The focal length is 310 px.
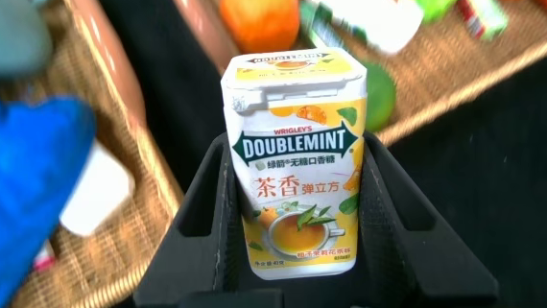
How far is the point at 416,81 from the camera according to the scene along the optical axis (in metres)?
0.318

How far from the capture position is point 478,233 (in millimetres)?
288

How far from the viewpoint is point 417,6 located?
288 millimetres

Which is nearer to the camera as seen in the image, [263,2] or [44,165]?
[44,165]

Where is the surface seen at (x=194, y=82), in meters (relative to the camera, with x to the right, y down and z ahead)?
(-0.077, -0.069, 0.300)

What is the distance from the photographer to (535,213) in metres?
0.299

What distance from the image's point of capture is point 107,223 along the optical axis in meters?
0.256

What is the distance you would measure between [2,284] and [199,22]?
0.223 m

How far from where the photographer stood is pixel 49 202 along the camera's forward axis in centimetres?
21.7

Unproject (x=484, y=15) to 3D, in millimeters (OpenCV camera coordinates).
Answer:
(211, -138, 309)

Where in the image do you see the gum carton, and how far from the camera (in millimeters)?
[296,160], 96 millimeters

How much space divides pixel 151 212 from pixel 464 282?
24.5 cm

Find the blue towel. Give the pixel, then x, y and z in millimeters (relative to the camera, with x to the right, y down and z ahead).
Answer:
[19,189], at (-171, 24, 204)

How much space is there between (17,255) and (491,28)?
451 millimetres

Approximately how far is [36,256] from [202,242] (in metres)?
0.226

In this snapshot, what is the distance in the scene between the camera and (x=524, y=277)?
0.279 metres

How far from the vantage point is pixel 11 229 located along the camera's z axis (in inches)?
8.09

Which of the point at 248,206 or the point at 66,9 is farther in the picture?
the point at 66,9

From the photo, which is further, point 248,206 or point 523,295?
point 523,295
